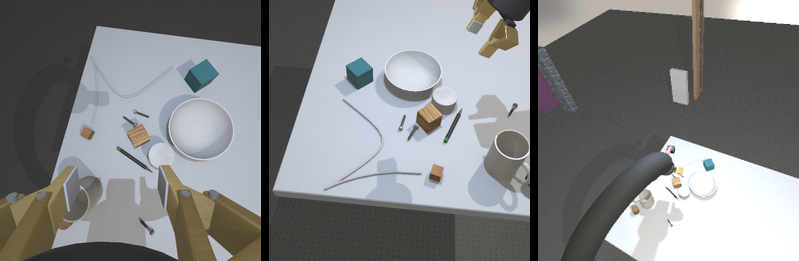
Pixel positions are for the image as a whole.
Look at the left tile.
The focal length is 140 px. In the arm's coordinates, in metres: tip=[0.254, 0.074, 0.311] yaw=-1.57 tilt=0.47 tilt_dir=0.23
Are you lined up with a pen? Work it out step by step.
Pen: at (133, 159)
Where the gripper would land: (135, 159)
Offset right in the picture ~ -0.005 m
Offset up in the picture ~ 0.001 m
Picture right, in the arm's axes = (cos(yaw), sin(yaw)) = (cos(-1.57), sin(-1.57)) = (0.001, -1.000)
Picture up, in the arm's axes = (-sin(yaw), cos(yaw)) = (1.000, 0.001)
Move = offset right * picture right + offset up * picture up = -0.005 * (0.001, -1.000) + 0.001 * (1.000, 0.001) = (0.001, 0.005) m
Goal = tip + move = (0.254, 0.074) + (0.001, 0.005) = (0.255, 0.079) m
Length of the move = sqrt(0.001**2 + 0.005**2) = 0.005 m
Lined up (within 0.02 m)? 0.005 < 0.02, so yes
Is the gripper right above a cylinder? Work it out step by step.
Cylinder: at (161, 155)
Where the gripper would land: (135, 159)
Offset right in the picture ~ 0.059 m
Offset up in the picture ~ 0.011 m
Picture right, in the arm's axes = (cos(yaw), sin(yaw)) = (cos(-1.57), sin(-1.57)) = (0.001, -1.000)
Picture up, in the arm's axes = (-sin(yaw), cos(yaw)) = (1.000, 0.001)
Move = offset right * picture right + offset up * picture up = 0.059 * (0.001, -1.000) + 0.011 * (1.000, 0.001) = (0.011, -0.059) m
Goal = tip + move = (0.254, 0.074) + (0.011, -0.059) = (0.265, 0.015) m
Length of the move = sqrt(0.011**2 + (-0.059)**2) = 0.060 m
Lined up (within 0.02 m)? 0.060 >= 0.02, so no
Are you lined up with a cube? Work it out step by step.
Cube: at (87, 133)
Where the gripper would land: (135, 159)
Offset right in the picture ~ -0.117 m
Offset up in the picture ~ 0.064 m
Picture right, in the arm's axes = (cos(yaw), sin(yaw)) = (cos(-1.57), sin(-1.57)) = (0.001, -1.000)
Picture up, in the arm's axes = (-sin(yaw), cos(yaw)) = (1.000, 0.001)
Move = offset right * picture right + offset up * picture up = -0.117 * (0.001, -1.000) + 0.064 * (1.000, 0.001) = (0.064, 0.117) m
Goal = tip + move = (0.254, 0.074) + (0.064, 0.117) = (0.318, 0.191) m
Length of the move = sqrt(0.064**2 + 0.117**2) = 0.133 m
Lined up (within 0.02 m)? 0.133 >= 0.02, so no
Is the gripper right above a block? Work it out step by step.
Block: at (139, 135)
Where the gripper would land: (135, 159)
Offset right in the picture ~ 0.011 m
Offset up in the picture ~ 0.054 m
Picture right, in the arm's axes = (cos(yaw), sin(yaw)) = (cos(-1.57), sin(-1.57)) = (0.001, -1.000)
Picture up, in the arm's axes = (-sin(yaw), cos(yaw)) = (1.000, 0.001)
Move = offset right * picture right + offset up * picture up = 0.011 * (0.001, -1.000) + 0.054 * (1.000, 0.001) = (0.054, -0.011) m
Goal = tip + move = (0.254, 0.074) + (0.054, -0.011) = (0.308, 0.063) m
Length of the move = sqrt(0.054**2 + (-0.011)**2) = 0.055 m
Lined up (within 0.02 m)? 0.055 >= 0.02, so no
